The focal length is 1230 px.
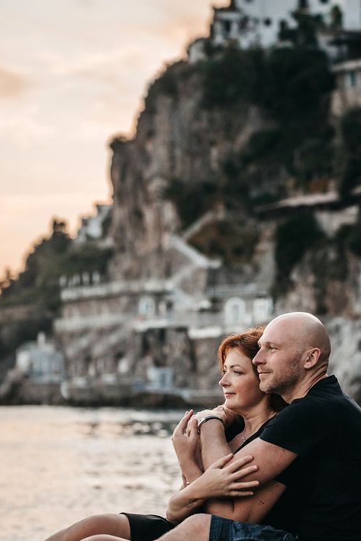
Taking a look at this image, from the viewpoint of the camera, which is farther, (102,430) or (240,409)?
(102,430)

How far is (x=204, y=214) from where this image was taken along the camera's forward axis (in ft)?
254

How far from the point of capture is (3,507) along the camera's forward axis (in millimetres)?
23942

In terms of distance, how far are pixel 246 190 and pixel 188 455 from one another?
71.0 m

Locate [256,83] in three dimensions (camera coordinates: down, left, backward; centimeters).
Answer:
(-1171, -478, -7715)

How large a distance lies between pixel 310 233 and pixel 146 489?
42.5 m

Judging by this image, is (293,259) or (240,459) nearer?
(240,459)

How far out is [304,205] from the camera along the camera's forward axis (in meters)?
70.8

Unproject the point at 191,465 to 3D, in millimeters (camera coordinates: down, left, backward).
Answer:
(877, -51, -5515)

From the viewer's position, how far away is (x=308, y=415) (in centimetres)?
512

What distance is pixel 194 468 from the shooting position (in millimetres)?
5507

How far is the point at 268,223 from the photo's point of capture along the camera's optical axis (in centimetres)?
7341

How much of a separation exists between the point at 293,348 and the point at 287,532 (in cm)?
78

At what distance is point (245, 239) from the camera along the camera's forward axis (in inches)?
2938

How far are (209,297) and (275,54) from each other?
15.8 metres

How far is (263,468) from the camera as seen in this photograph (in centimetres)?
510

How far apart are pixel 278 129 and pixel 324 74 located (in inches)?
173

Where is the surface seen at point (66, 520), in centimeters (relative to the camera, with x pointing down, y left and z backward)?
(433, 197, -2121)

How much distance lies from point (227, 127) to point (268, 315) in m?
16.3

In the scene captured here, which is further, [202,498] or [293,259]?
[293,259]

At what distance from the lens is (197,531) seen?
5.10 m

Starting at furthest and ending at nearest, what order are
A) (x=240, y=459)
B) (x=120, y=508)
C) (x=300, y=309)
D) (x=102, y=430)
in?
(x=300, y=309) → (x=102, y=430) → (x=120, y=508) → (x=240, y=459)

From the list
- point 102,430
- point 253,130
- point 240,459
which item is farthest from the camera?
point 253,130
